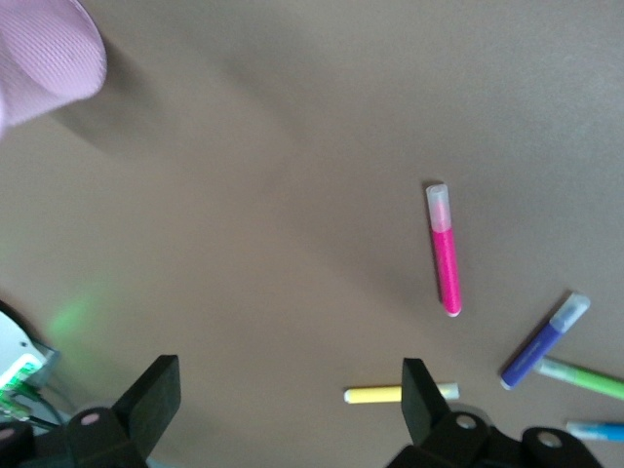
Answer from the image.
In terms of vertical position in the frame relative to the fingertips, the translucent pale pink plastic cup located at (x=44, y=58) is further up.
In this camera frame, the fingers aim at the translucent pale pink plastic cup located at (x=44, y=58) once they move up.
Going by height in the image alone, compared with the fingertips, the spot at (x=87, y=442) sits lower.
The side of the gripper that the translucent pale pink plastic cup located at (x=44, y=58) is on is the left.
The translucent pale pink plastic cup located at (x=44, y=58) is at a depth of 23 cm.
